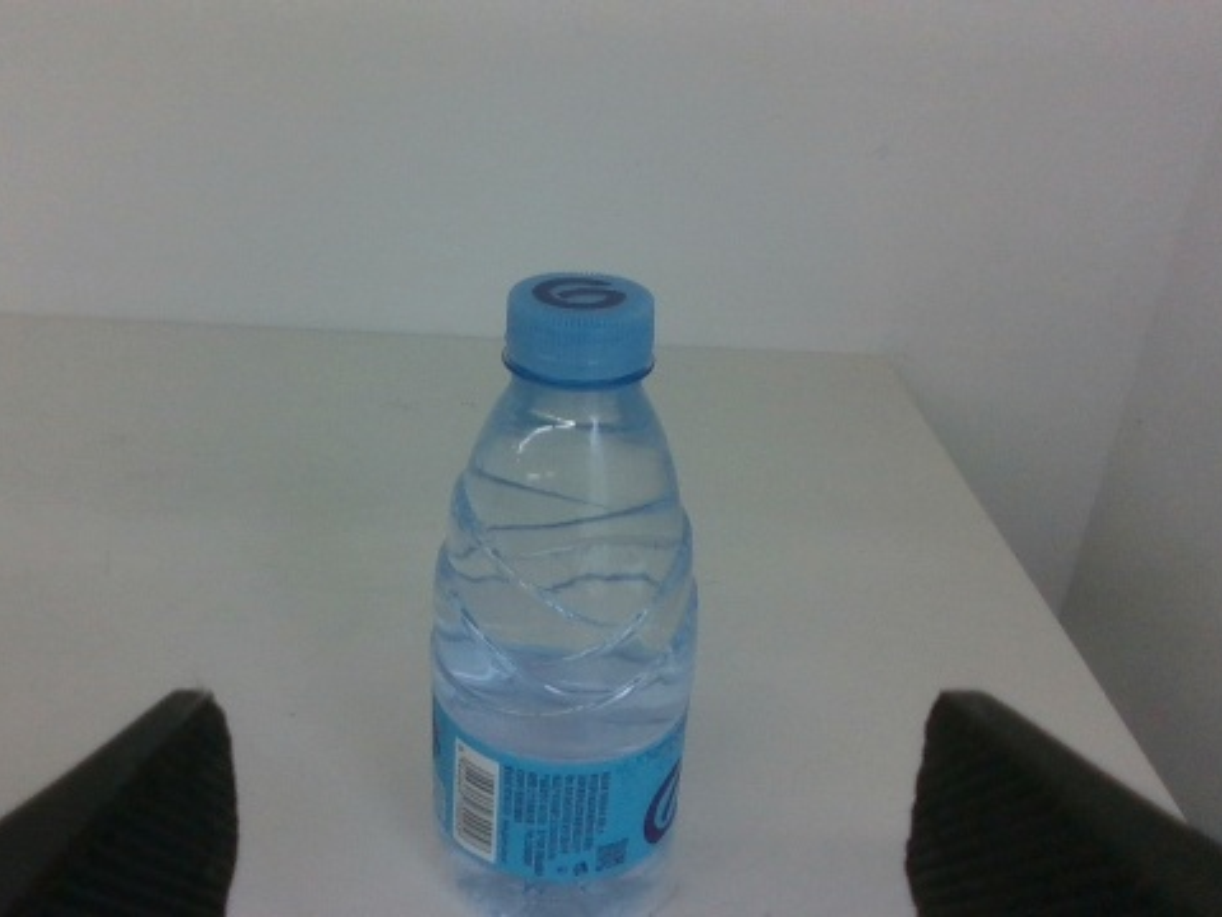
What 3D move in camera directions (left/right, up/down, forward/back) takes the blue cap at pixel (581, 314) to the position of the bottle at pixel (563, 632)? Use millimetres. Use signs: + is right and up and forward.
-3, -66, +15
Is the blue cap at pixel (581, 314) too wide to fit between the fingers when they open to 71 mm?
no
